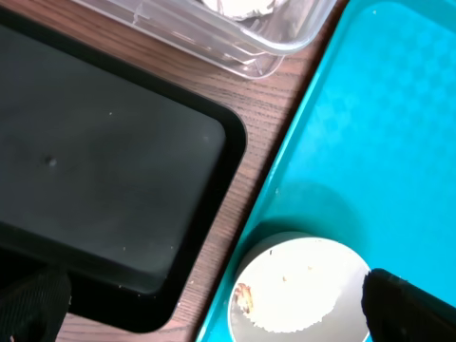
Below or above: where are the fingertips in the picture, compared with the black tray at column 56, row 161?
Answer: below
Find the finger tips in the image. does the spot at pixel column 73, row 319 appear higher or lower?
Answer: lower
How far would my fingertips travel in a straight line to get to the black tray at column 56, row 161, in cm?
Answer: 20 cm
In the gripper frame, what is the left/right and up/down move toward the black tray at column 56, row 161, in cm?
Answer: left: 13 cm, then down: 3 cm
